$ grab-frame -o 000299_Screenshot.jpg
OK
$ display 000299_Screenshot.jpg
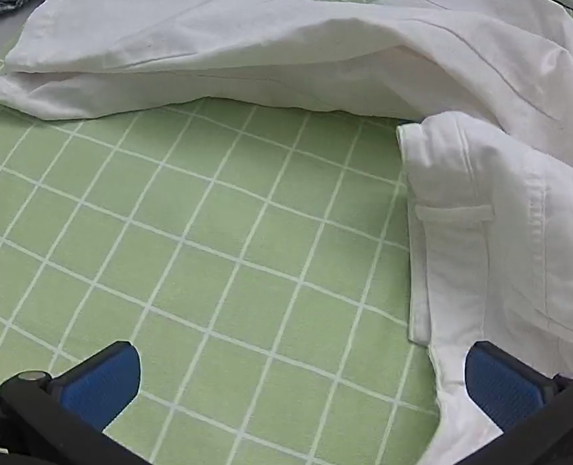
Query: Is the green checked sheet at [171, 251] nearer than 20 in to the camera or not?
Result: yes
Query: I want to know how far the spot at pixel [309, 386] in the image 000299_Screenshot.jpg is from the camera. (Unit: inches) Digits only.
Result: 10.1
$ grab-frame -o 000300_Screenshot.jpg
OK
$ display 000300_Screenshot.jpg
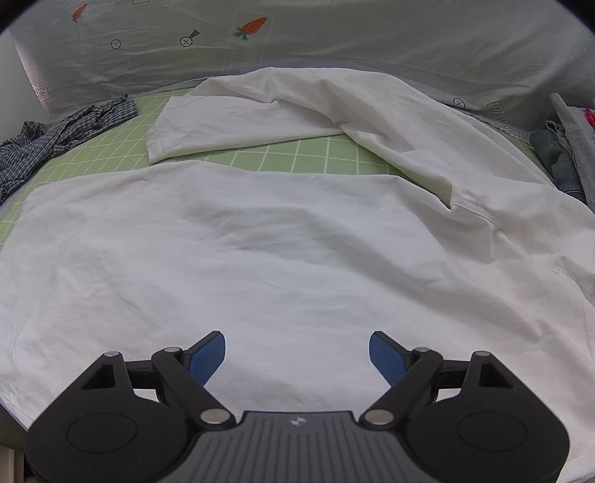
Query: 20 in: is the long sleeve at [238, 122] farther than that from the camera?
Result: no
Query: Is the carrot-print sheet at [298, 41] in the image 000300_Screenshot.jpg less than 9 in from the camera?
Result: no
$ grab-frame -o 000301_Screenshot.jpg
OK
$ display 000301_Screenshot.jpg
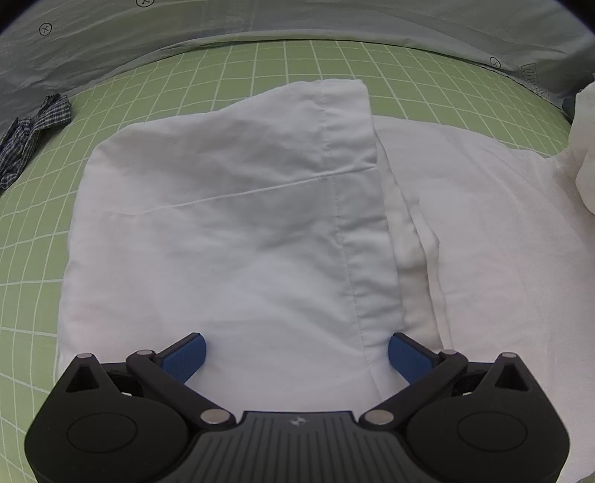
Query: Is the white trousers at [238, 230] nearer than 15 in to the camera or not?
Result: yes
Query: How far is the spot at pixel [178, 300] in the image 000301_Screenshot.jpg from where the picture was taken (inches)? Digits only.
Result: 5.8
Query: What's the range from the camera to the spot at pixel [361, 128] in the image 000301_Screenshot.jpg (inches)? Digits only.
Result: 4.7
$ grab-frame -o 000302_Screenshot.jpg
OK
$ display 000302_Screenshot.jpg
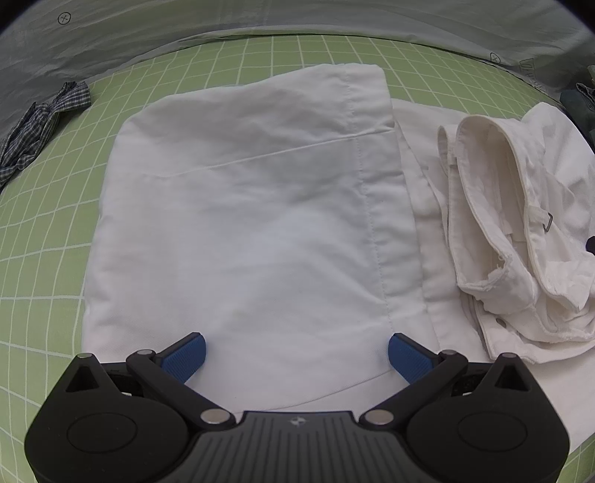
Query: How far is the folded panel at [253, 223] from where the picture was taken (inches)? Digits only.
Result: 6.6
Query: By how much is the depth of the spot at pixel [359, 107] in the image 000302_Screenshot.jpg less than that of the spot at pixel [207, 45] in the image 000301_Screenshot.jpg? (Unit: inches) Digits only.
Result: 6.2
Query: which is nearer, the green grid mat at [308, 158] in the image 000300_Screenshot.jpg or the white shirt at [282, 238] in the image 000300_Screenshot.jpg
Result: white shirt
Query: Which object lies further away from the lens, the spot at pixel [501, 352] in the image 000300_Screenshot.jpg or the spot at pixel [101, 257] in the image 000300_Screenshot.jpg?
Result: spot at pixel [101, 257] in the image 000300_Screenshot.jpg
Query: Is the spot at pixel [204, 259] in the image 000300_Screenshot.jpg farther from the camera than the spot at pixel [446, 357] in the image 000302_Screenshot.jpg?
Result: yes
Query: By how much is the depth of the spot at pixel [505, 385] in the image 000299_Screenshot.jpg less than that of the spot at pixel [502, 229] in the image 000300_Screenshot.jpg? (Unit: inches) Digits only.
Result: 4.8
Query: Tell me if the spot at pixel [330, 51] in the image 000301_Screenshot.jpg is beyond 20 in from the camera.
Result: no
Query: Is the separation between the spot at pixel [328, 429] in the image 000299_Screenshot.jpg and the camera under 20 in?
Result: yes
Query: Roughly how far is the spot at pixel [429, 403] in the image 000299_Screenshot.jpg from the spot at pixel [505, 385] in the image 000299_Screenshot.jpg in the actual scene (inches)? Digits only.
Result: 6.3
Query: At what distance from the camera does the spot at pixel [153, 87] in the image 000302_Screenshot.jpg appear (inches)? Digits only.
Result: 10.4
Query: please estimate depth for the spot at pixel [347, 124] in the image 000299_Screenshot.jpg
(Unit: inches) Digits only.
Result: 13.7
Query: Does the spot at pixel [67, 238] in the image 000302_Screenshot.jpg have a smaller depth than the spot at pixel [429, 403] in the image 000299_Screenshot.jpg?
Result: yes
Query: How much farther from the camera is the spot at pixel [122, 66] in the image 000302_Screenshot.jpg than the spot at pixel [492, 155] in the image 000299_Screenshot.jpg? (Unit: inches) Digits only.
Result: 2.5
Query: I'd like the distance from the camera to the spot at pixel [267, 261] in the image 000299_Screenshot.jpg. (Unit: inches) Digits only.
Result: 11.4
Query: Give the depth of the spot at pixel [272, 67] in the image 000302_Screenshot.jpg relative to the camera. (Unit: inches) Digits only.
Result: 10.5
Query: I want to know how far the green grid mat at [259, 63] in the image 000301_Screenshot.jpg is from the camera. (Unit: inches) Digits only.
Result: 10.6
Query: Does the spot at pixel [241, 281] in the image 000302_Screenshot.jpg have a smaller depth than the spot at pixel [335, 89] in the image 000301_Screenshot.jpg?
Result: no
